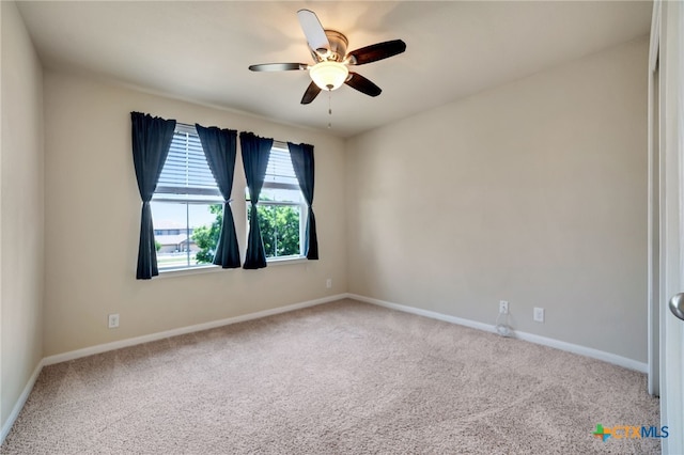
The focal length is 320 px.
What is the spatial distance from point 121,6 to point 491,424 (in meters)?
3.33

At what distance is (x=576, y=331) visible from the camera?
273 cm

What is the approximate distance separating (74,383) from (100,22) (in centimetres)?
253

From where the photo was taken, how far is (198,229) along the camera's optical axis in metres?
3.55

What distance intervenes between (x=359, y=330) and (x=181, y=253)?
208cm

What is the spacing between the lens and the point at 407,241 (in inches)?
160

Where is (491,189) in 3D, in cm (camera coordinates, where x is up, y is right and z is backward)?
(39, 153, -327)

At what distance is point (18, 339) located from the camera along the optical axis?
201cm

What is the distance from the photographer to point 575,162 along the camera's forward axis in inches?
107

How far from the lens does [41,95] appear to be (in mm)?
2605

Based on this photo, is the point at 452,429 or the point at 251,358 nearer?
the point at 452,429

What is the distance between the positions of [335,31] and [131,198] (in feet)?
7.87

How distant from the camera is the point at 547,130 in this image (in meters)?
2.86

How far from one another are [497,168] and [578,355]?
180 cm

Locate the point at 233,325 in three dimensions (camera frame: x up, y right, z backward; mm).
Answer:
(-1112, -1233, -3633)

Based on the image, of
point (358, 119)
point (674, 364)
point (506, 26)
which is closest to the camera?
point (674, 364)

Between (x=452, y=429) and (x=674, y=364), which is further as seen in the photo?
(x=452, y=429)

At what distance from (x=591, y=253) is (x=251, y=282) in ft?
11.3

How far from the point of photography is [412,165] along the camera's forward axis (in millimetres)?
3998

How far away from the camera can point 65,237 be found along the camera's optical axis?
2748 millimetres

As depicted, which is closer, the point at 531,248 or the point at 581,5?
the point at 581,5

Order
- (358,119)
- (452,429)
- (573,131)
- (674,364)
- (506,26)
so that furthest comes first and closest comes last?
(358,119) → (573,131) → (506,26) → (452,429) → (674,364)

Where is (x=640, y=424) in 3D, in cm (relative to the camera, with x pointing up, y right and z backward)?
(-109, 166, -177)
